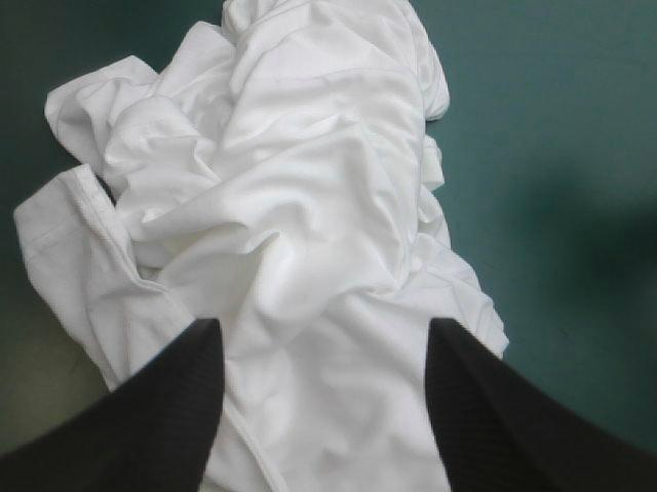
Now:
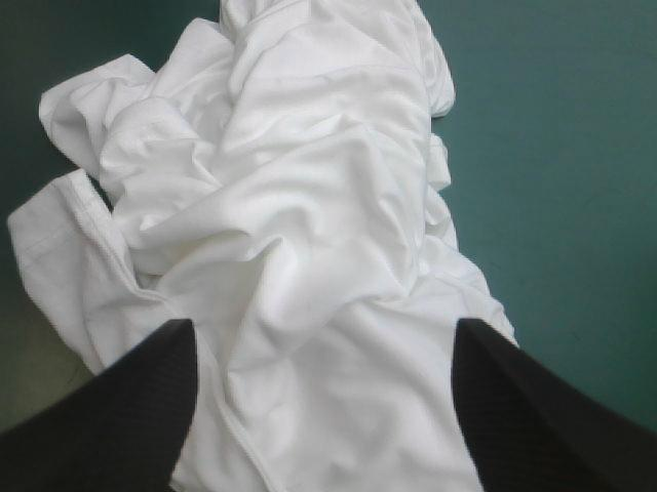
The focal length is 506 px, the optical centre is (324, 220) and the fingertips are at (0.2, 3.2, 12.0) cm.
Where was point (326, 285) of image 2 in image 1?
[322, 277]
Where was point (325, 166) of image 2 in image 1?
[322, 163]
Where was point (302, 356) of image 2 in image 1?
[297, 345]
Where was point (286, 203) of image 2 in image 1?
[284, 198]
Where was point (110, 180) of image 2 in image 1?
[114, 175]
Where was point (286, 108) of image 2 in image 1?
[285, 107]
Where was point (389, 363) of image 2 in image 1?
[381, 353]
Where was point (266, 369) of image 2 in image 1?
[262, 358]
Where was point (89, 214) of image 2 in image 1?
[94, 207]
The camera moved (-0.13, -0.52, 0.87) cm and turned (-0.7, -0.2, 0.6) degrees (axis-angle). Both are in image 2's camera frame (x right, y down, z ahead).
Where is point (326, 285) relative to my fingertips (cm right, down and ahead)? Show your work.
In image 1: (322, 277)
Lens distortion: small
Corrected for the turn = (322, 277) rotated by (0.7, 0.2, -0.6) degrees = (324, 271)
Shift in y = 271 - 285 = -14 px
Pixels from centre = 271 - 220 = 51 px
Depth = (focal length * move down - pixels from centre * move ahead) / shift = (506 * (-0.52) - 51 * 0.87) / (-14) = (-263.12 - 44.37) / (-14) = -307.49 / (-14) = 22.0 cm
Right of the camera = (x - centre x) * depth / focal length = (326 - 324) * 22.0 / 506 = 0.1 cm
Down from the camera = (y - centre y) * depth / focal length = (285 - 220) * 22.0 / 506 = 2.8 cm
Offset = (right, down, depth) - fingertips = (0.1, 2.8, 22.0) - (0.2, 3.2, 12.0) = (-0.1, -0.4, 10.0) cm
Is that point where the fingertips would close? no
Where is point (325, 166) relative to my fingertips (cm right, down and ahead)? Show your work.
In image 1: (322, 163)
Lens distortion: small
Corrected for the turn = (322, 163) rotated by (0.7, 0.2, -0.6) degrees = (323, 157)
Shift in y = 157 - 166 = -9 px, too small to triangulate
Estimated depth ≈ 22.5 cm
Right of the camera = (x - centre x) * depth / focal length = (325 - 324) * 22.5 / 506 = 0.0 cm
Down from the camera = (y - centre y) * depth / focal length = (166 - 220) * 22.5 / 506 = -2.4 cm
Offset = (right, down, depth) - fingertips = (0.0, -2.4, 22.5) - (0.2, 3.2, 12.0) = (-0.2, -5.6, 10.5) cm
Is that point where the fingertips would close? no
